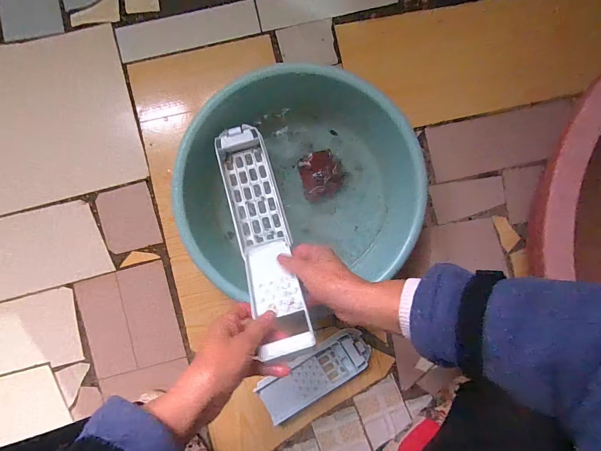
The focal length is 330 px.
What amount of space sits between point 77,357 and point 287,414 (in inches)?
13.96

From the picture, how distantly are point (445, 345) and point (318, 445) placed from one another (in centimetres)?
38.3

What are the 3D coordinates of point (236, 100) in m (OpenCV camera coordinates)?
(-0.094, -0.184, 0.489)

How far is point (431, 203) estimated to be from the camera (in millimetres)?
566

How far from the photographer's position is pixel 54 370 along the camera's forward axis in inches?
21.38

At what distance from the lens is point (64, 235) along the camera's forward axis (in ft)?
1.815

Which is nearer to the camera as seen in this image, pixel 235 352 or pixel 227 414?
pixel 235 352

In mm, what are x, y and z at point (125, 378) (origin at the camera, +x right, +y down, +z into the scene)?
(-288, 252, 547)

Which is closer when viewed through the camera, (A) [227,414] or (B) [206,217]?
(B) [206,217]

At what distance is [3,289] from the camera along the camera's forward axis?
0.541m

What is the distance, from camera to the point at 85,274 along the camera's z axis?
1.814 feet

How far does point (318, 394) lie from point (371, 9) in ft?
2.123

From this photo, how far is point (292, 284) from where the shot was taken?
394 mm

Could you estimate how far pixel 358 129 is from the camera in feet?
1.739

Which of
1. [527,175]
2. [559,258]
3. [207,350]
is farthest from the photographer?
[527,175]

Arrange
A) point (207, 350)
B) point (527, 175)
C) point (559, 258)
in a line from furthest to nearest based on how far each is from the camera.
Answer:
1. point (527, 175)
2. point (559, 258)
3. point (207, 350)

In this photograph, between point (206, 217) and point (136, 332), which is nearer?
point (206, 217)

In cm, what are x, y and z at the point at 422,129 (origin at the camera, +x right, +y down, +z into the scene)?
(20.4, -16.1, 55.9)

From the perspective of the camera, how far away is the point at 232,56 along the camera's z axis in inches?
22.31

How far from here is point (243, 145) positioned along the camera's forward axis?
1.538 ft

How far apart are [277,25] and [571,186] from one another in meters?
0.490

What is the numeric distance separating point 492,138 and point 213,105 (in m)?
0.455

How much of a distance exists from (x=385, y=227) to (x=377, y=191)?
0.060 meters
